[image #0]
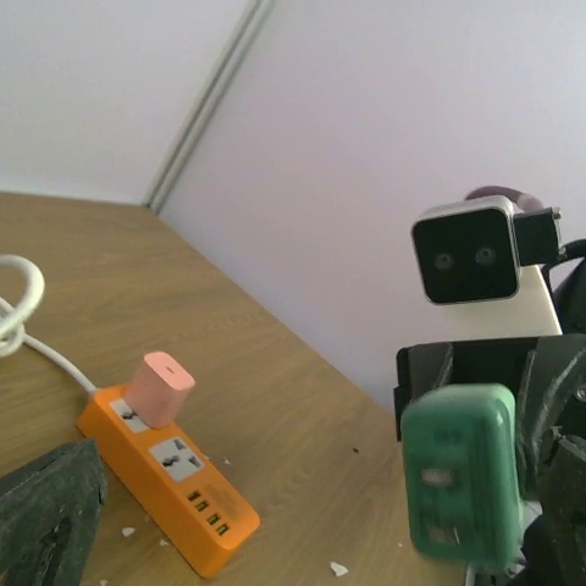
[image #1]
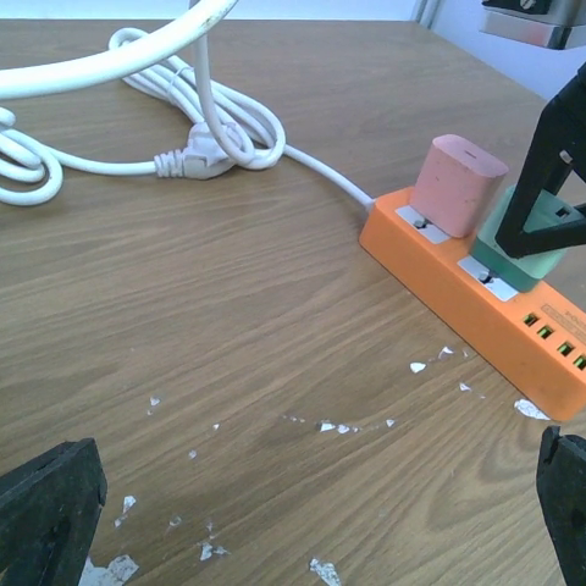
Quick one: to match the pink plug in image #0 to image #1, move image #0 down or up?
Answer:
up
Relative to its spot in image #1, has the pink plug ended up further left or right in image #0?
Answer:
left
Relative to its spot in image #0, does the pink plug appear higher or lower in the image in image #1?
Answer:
higher
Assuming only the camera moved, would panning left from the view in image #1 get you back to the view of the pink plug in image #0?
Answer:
no
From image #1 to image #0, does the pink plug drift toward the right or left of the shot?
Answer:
left
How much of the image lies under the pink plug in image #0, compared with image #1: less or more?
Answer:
less
